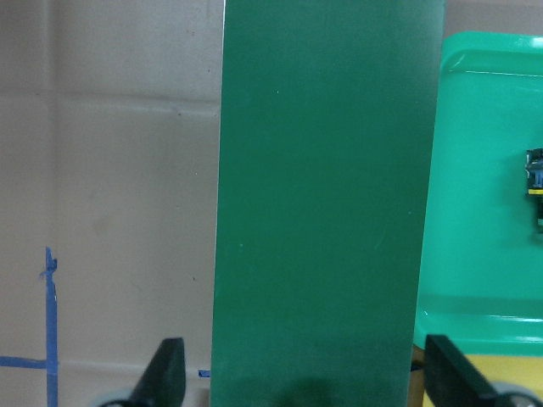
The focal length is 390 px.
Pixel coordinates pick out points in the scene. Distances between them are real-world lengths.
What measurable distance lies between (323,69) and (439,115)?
0.132 metres

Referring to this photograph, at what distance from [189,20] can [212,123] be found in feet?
0.286

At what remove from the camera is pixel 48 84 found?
13.23 inches

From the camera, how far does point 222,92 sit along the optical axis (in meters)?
0.265

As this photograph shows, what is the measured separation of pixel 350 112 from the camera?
268mm

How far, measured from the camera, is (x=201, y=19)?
1.082 ft

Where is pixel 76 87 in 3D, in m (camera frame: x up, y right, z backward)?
(0.097, -0.172, -0.336)

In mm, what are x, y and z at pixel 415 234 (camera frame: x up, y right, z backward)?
(-24, 98, -278)

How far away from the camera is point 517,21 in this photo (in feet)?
1.085

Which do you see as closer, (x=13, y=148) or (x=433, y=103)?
(x=433, y=103)

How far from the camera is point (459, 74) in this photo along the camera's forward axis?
1.094 feet

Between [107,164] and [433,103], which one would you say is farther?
[107,164]

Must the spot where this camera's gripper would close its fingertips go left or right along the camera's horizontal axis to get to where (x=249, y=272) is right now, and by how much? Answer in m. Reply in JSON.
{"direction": "left", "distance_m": 0.031}

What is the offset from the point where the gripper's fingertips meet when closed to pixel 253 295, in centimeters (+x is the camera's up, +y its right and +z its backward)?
(-0.8, -2.8, -12.3)

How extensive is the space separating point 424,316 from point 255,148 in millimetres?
217

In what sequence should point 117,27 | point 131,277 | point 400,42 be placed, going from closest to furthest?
point 400,42 → point 117,27 → point 131,277

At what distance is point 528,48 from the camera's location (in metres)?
0.303

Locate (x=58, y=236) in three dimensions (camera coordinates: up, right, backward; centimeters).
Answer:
(-3.2, -19.6, -35.2)

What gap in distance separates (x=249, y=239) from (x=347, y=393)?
0.455 ft

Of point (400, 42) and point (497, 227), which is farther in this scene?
point (497, 227)

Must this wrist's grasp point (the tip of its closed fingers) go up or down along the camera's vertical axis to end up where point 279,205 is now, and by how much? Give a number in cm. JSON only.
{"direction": "up", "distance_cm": 5.7}

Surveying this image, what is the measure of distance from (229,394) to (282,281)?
0.095m

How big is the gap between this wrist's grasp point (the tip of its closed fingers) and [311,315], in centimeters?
12.9

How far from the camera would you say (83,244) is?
1.157 ft

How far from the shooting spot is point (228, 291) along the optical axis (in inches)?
11.10

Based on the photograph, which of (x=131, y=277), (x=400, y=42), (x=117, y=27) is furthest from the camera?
(x=131, y=277)

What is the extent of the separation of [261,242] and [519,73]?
262 mm
